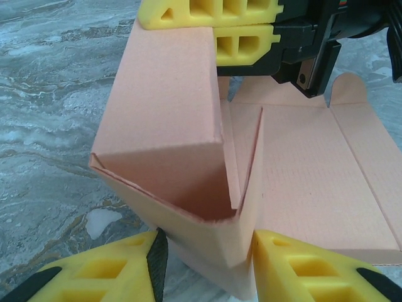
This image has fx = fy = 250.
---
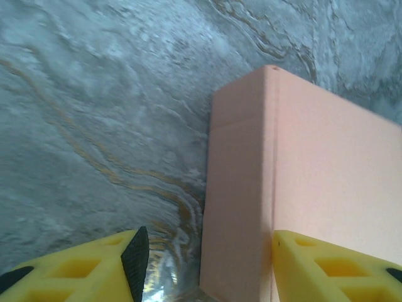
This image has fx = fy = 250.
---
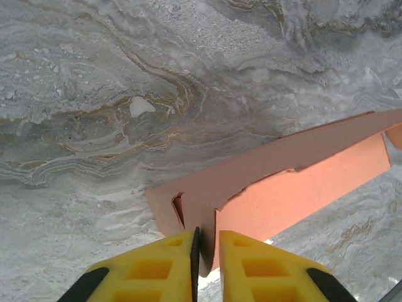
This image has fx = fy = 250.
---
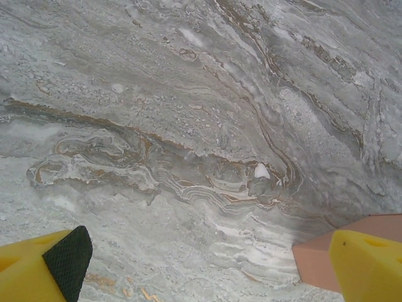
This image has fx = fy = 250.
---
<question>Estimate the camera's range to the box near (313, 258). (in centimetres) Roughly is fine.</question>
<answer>25 cm.</answer>
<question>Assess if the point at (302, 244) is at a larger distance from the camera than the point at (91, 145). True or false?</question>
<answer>True.</answer>
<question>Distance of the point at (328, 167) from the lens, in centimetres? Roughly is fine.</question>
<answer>33 cm.</answer>
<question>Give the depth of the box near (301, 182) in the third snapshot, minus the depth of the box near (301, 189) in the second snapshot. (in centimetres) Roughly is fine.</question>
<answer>3 cm.</answer>
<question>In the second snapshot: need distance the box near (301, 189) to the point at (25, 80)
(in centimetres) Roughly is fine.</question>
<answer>12 cm.</answer>
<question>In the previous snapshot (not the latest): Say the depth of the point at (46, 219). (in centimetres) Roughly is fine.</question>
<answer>18 cm.</answer>
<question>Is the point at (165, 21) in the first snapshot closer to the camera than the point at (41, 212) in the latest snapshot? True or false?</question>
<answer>True.</answer>
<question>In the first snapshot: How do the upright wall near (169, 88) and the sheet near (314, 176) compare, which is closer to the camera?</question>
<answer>The upright wall.</answer>
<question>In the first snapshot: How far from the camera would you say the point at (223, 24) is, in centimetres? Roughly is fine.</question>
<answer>11 cm.</answer>
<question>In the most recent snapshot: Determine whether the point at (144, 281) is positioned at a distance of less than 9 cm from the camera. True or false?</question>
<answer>False.</answer>
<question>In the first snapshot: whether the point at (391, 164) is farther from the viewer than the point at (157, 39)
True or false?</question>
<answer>True.</answer>
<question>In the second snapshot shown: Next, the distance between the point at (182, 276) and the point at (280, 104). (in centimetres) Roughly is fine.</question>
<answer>9 cm.</answer>
